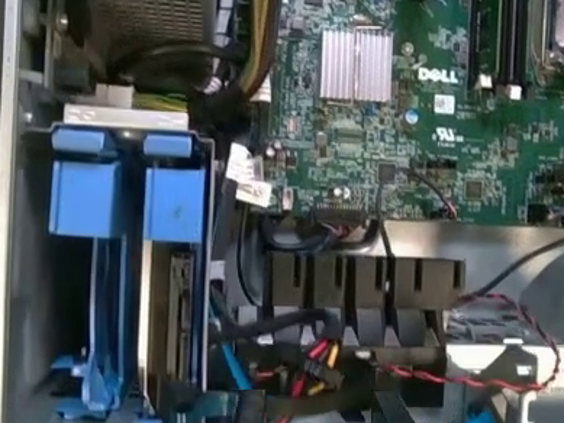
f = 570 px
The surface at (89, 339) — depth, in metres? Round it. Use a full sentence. The range from the camera to the surface at (89, 339) is 0.25m.
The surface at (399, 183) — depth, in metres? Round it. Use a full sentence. The range from the camera to the surface at (399, 183) is 0.36m.
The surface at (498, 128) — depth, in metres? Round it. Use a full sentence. The range from the camera to the surface at (498, 128) is 0.37m.
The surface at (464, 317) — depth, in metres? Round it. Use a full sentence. The range from the camera to the surface at (464, 317) is 0.35m.
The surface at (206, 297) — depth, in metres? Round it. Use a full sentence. The range from the camera to the surface at (206, 297) is 0.22m.
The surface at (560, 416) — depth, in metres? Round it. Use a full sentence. The range from the camera to the surface at (560, 416) is 0.29m.
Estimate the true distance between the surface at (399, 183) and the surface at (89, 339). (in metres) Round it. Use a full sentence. In the real scene, the surface at (399, 183) and the surface at (89, 339) are separated by 0.21m, point to point.
